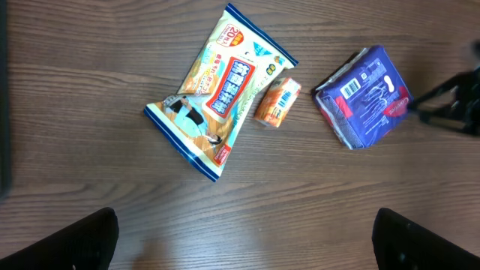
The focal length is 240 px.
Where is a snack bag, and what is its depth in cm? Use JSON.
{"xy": [197, 117], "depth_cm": 33.3}
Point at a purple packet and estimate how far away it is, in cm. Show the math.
Location: (362, 97)
Opposite edges: (332, 126), (398, 73)
Size in the image = sqrt((398 - 332)^2 + (126 - 73)^2) = 85 px
Physical size ≈ 13.1 cm
Distance = focal length * physical size / size in the image = 240 * 13.1 / 85 = 37.0 cm
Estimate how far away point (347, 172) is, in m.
0.45
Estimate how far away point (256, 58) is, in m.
0.36
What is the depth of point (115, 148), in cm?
35.3
